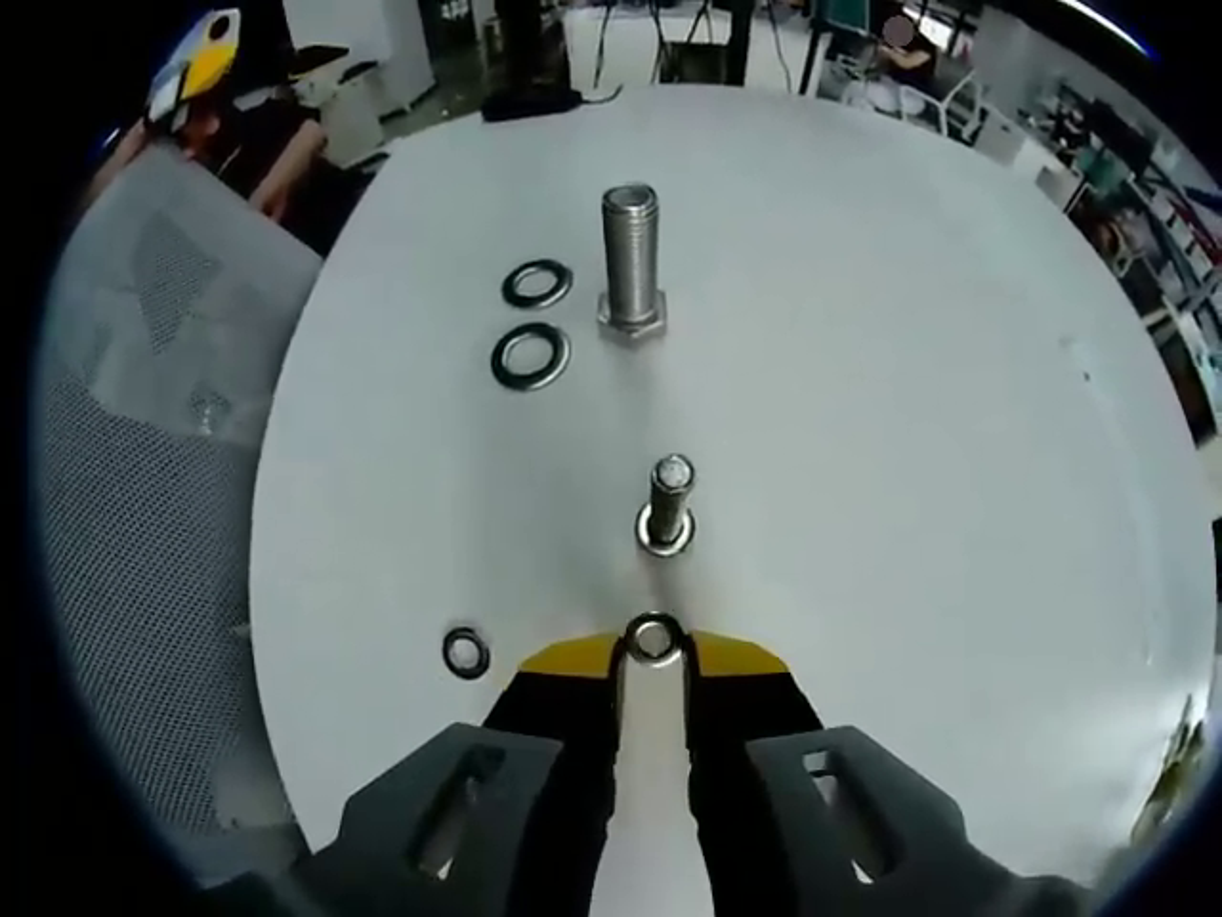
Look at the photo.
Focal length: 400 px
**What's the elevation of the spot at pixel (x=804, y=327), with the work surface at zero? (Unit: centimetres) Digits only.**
0.0

